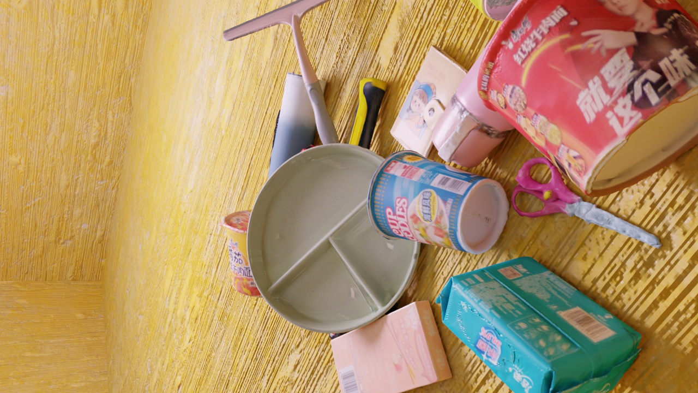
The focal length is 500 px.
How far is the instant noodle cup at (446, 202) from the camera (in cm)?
49.2
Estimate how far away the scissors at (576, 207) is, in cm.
40.6
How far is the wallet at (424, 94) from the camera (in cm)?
56.6
